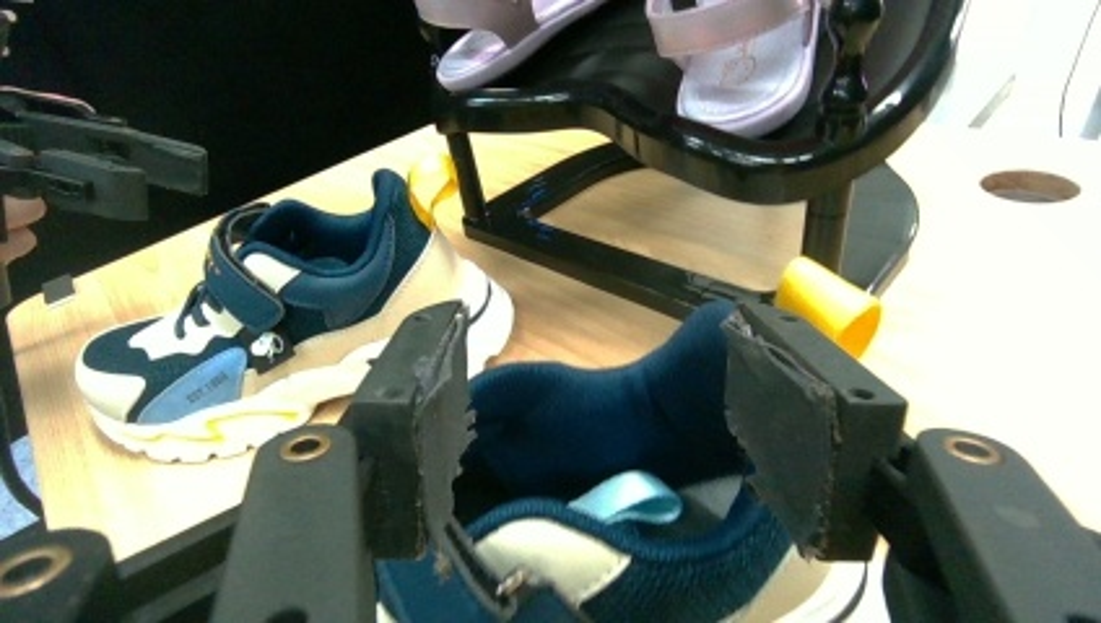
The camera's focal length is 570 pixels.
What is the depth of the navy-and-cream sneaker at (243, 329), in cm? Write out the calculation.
Real span ≈ 19.5 cm
Edge pixels: (78, 385), (457, 257)
Span in pixels = sqrt((457 - 78)^2 + (385 - 257)^2) = 400 px
Depth = focal length * real span / span in pixels = 570 * 19.5 / 400 = 27.8 cm
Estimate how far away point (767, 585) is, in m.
0.129
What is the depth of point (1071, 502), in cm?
19.4
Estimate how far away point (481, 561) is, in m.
0.110
